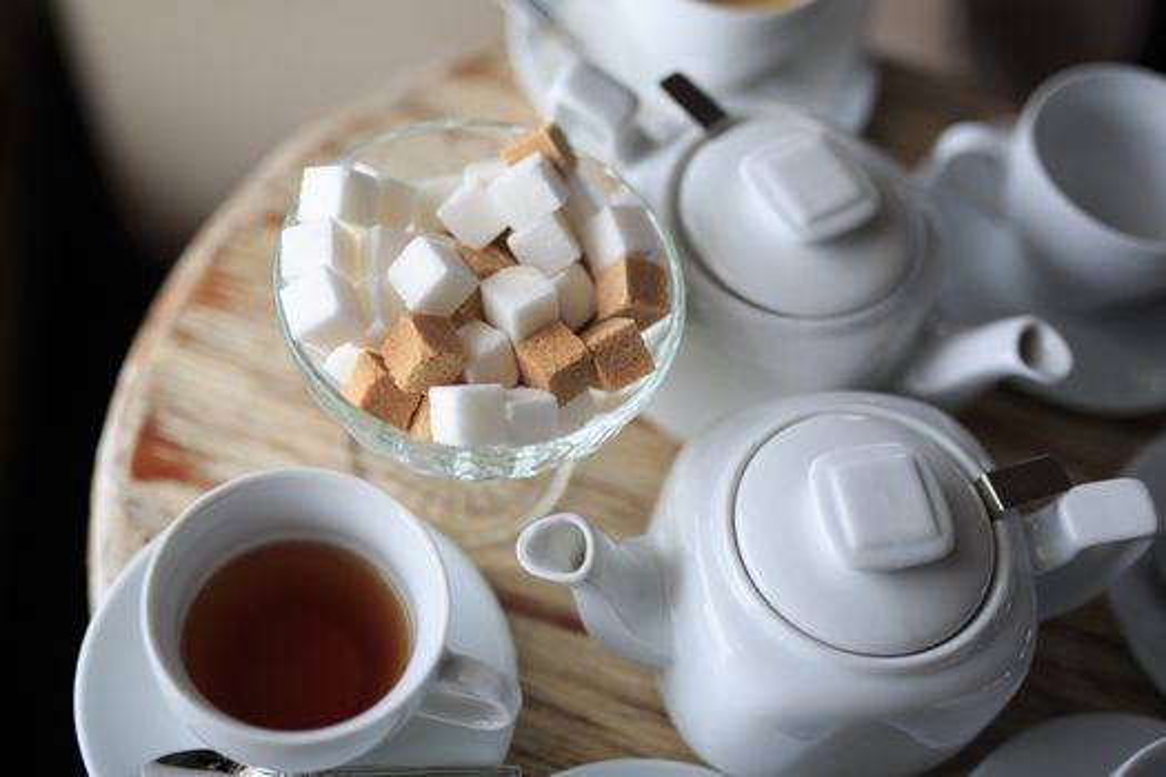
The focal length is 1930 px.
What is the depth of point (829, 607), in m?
0.520
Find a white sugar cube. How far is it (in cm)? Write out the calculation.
Location: (431, 276)
Edge pixels: (398, 258), (467, 296)
Apparent size = √((467 − 398)² + (296 − 258)²) = 79 px
Actual size ≈ 2.2 cm
Depth = focal length × actual size ÷ apparent size = 1930 × 2.2 ÷ 79 = 53.7 cm
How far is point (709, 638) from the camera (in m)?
0.535
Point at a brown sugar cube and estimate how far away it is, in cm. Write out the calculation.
Location: (423, 351)
Edge pixels: (385, 340), (463, 362)
Apparent size = √((463 − 385)² + (362 − 340)²) = 81 px
Actual size ≈ 2.3 cm
Depth = focal length × actual size ÷ apparent size = 1930 × 2.3 ÷ 81 = 54.8 cm
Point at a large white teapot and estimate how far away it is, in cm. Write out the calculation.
Location: (796, 258)
Edge pixels: (551, 94), (1058, 378)
Apparent size = √((1058 − 551)² + (378 − 94)²) = 581 px
Actual size ≈ 17.7 cm
Depth = focal length × actual size ÷ apparent size = 1930 × 17.7 ÷ 581 = 58.8 cm
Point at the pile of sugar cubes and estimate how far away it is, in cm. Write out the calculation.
Location: (476, 294)
Edge pixels: (280, 280), (667, 307)
Apparent size = √((667 − 280)² + (307 − 280)²) = 388 px
Actual size ≈ 11.2 cm
Depth = focal length × actual size ÷ apparent size = 1930 × 11.2 ÷ 388 = 55.7 cm
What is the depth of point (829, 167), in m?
0.578
